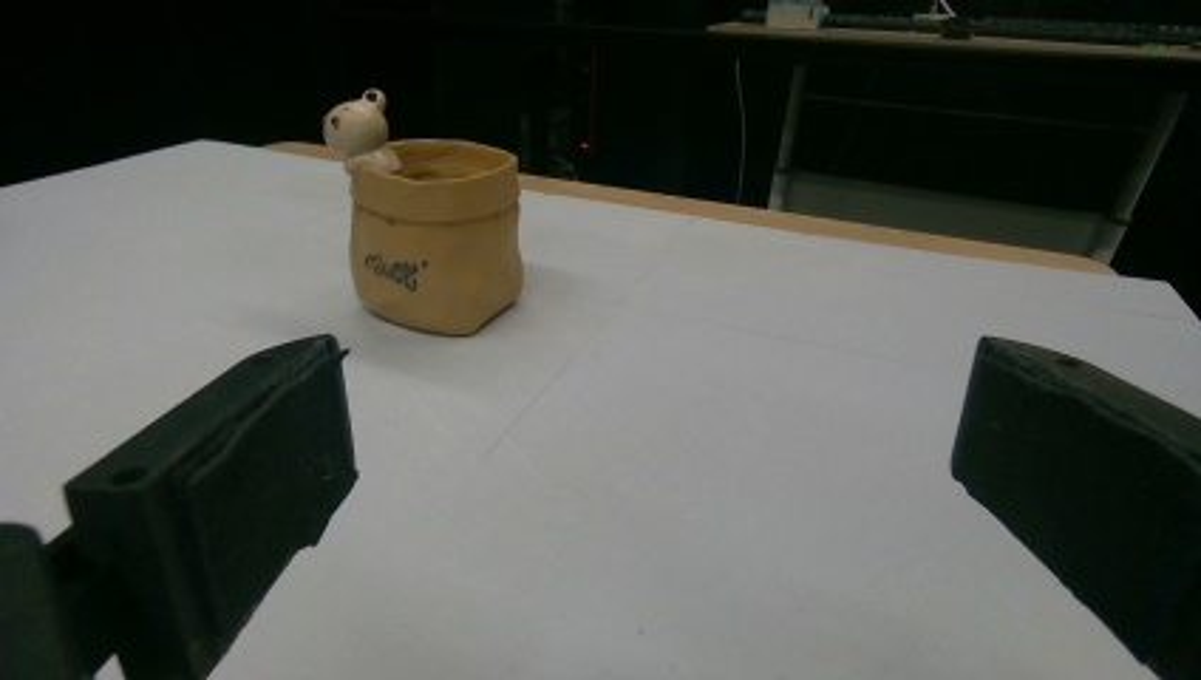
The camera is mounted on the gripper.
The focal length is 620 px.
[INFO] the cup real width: 0.077 meters
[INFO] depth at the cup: 0.270 meters
